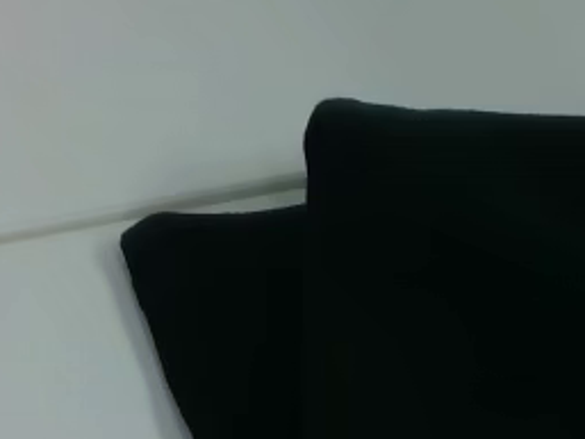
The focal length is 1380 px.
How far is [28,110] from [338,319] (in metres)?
0.099

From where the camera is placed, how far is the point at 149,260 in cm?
30.4

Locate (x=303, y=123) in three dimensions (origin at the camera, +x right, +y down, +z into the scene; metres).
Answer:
(0.003, -0.024, 0.349)

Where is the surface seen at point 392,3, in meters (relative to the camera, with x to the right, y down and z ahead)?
(0.027, -0.059, 0.390)

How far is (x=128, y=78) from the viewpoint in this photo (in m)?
0.353

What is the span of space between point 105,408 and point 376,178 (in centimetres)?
8.8

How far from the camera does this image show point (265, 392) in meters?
0.282

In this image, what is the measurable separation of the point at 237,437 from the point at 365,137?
91mm

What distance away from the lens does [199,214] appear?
1.039ft

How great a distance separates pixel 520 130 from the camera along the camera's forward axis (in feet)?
1.121

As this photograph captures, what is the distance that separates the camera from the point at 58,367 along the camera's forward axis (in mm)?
282

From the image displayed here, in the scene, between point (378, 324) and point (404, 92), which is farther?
point (404, 92)

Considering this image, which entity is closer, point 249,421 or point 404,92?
point 249,421

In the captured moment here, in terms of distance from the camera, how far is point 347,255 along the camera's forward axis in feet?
1.012

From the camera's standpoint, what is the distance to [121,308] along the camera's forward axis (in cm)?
29.7

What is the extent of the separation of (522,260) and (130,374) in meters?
0.091

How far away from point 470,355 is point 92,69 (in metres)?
0.126

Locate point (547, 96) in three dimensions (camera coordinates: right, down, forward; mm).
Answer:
(66, -32, 368)

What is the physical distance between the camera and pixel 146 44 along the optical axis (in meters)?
0.364

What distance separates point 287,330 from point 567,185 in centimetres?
8.3
